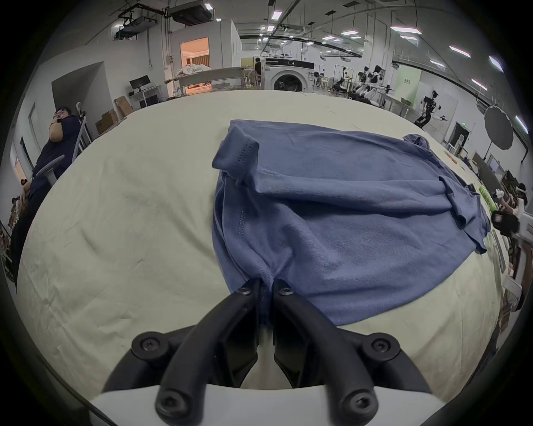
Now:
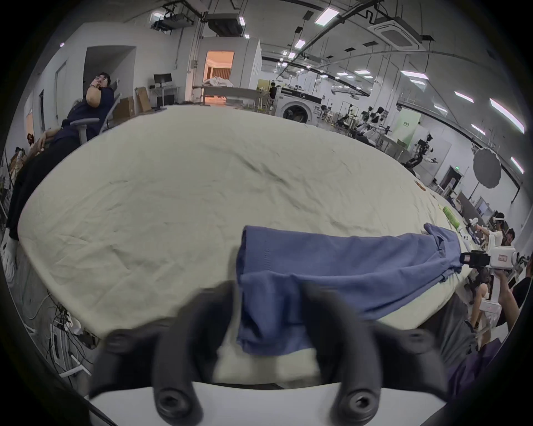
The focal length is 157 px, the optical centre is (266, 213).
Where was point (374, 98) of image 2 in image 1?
[368, 58]
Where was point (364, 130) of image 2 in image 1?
[364, 92]
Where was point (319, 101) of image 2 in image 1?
[311, 66]
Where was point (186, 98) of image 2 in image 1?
[169, 95]
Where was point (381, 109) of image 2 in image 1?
[378, 68]
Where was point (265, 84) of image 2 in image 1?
[249, 62]
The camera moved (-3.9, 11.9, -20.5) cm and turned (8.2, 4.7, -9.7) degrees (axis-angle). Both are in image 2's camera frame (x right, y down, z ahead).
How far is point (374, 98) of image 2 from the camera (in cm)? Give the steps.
Match in image 1: (368, 58)
Lens distortion: too large to triangulate
Depth by eye ≈ 453.5 cm
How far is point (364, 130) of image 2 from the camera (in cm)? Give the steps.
Match in image 1: (364, 92)
Lens distortion: too large to triangulate
Depth by eye ≈ 413.8 cm
